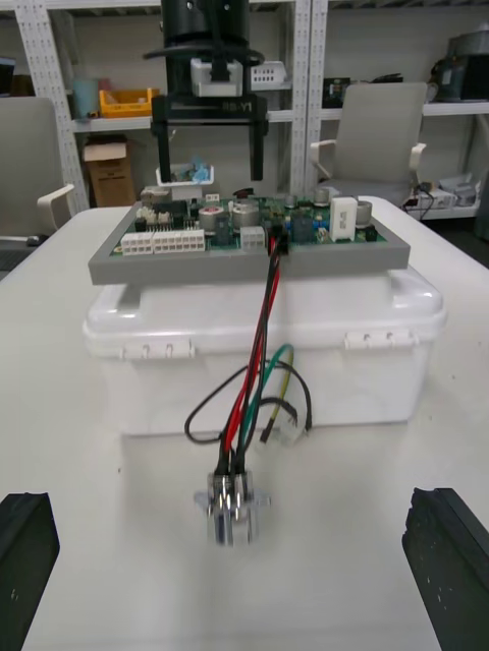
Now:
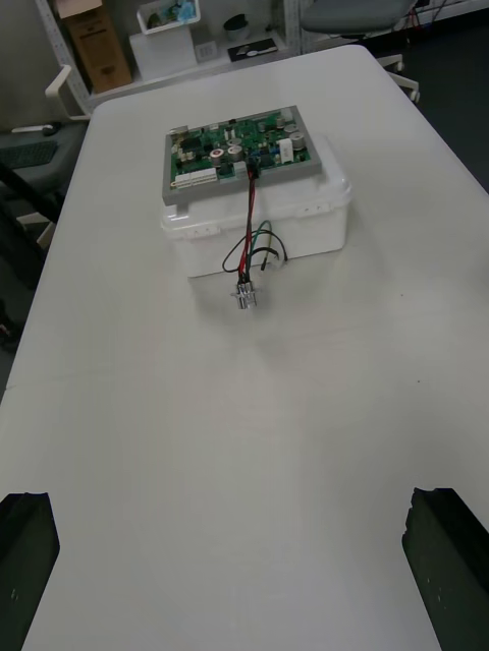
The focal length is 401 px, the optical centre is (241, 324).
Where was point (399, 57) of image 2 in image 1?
hidden
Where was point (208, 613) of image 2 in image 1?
out of view
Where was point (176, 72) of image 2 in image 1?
hidden
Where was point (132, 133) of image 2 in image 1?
hidden
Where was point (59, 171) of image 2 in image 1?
hidden
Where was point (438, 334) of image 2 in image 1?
out of view
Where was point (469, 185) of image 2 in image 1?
out of view
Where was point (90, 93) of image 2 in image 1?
hidden
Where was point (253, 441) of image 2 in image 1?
out of view
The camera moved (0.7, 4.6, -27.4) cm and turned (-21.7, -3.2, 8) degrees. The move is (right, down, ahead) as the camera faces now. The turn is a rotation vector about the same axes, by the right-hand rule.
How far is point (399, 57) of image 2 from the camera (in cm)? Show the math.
Same point in image 1: hidden, so can't triangulate
Estimated depth ~ 244.2 cm
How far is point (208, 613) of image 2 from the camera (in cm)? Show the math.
Same point in image 1: out of view, so can't triangulate
Estimated depth ~ 34.5 cm
